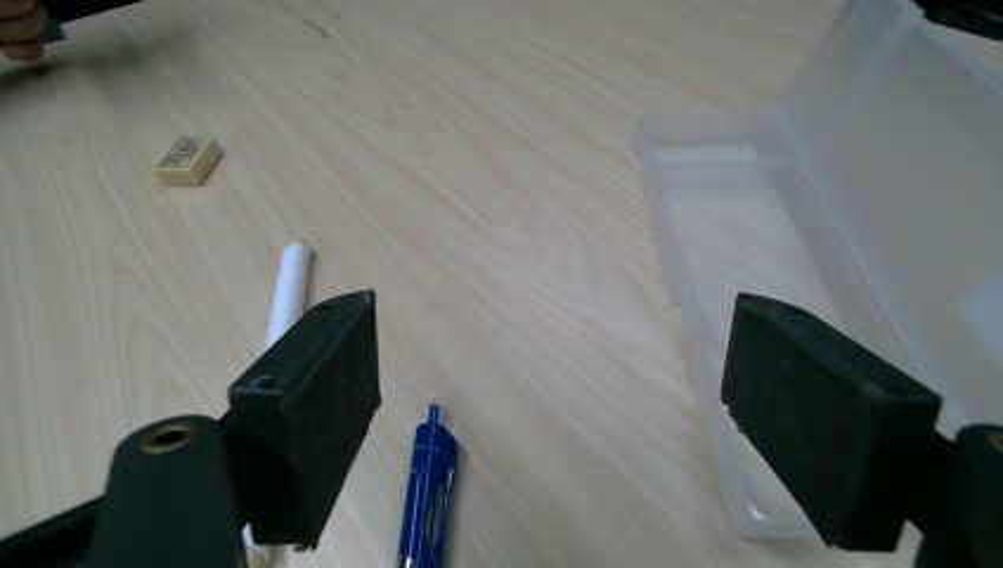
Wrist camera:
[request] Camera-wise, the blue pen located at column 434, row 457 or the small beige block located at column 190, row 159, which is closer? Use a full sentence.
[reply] Looking at the blue pen located at column 434, row 457 and the small beige block located at column 190, row 159, what sits nearer the lens is the blue pen.
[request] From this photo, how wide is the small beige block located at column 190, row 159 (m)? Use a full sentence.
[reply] Width-wise, the small beige block located at column 190, row 159 comes in at 0.034 m.
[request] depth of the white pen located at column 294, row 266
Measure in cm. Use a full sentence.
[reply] Looking through the camera, the white pen located at column 294, row 266 is about 23.7 cm away.
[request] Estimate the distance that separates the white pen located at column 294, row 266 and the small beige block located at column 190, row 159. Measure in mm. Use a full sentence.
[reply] Taking depth into account, the white pen located at column 294, row 266 and the small beige block located at column 190, row 159 are 118 mm apart.
